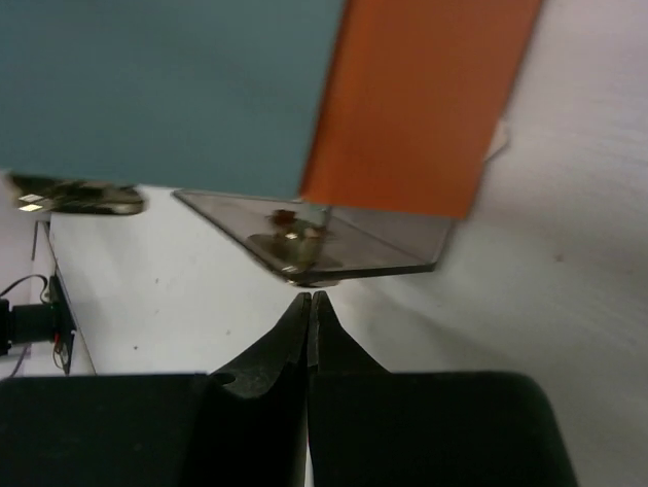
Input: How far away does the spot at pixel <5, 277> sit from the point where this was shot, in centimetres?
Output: 87.2 centimetres
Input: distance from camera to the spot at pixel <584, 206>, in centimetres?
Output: 11.8 centimetres
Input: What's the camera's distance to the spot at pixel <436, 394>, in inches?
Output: 1.3 inches
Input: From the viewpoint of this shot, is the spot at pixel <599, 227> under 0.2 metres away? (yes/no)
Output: yes
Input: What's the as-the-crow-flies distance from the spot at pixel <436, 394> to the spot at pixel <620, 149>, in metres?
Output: 0.115 metres
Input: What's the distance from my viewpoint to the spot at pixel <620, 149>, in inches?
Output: 4.4 inches
